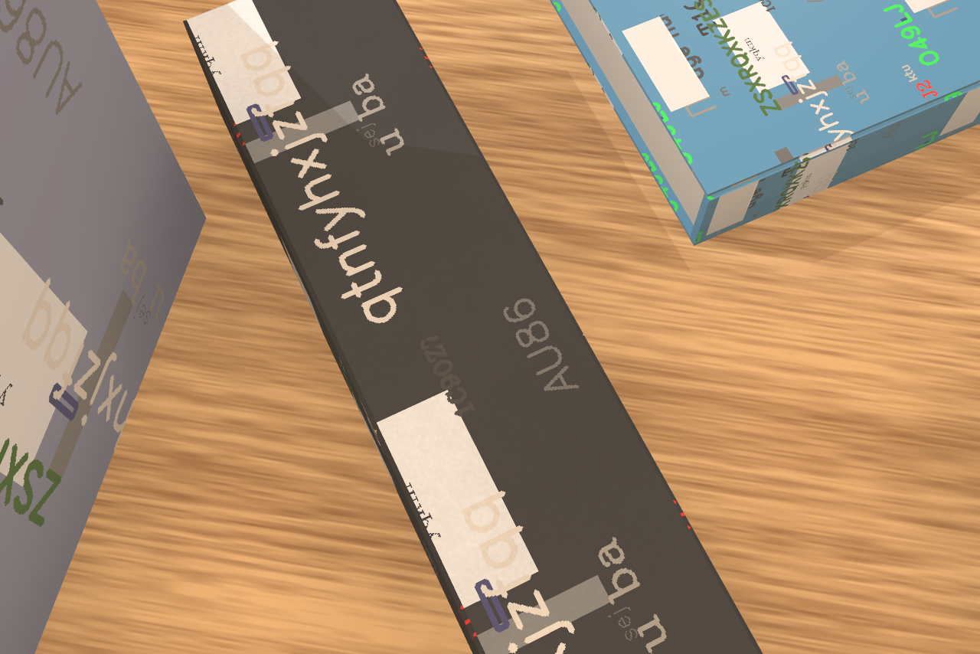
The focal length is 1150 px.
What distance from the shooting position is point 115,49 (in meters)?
0.20

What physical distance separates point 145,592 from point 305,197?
0.272 feet

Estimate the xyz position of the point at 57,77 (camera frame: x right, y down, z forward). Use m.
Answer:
(-0.067, -0.039, 0.179)

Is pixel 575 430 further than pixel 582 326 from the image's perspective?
No

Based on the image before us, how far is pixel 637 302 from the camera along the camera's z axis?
0.809 feet

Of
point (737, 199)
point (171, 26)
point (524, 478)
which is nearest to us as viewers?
point (524, 478)

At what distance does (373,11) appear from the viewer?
23.2cm

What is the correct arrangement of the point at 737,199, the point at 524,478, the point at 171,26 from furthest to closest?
the point at 171,26, the point at 737,199, the point at 524,478

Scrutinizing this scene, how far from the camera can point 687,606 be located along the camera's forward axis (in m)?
0.19

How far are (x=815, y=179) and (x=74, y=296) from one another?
153 millimetres

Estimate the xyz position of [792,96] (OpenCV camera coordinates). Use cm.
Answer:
(6.3, -4.8, 24.1)

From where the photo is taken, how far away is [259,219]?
10.05 inches

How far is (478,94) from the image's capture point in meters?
0.27

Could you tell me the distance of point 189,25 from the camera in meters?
0.23

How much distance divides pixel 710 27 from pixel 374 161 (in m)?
0.08

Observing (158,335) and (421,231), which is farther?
(158,335)

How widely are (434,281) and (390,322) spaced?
0.44 inches

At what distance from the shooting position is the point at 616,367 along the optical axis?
0.24 m

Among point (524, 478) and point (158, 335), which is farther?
point (158, 335)

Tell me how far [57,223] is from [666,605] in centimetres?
11.8

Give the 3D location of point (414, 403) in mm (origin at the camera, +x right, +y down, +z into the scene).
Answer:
(-13, 13, 200)

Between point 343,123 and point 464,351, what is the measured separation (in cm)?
5.3

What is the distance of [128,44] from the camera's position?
27.3 centimetres
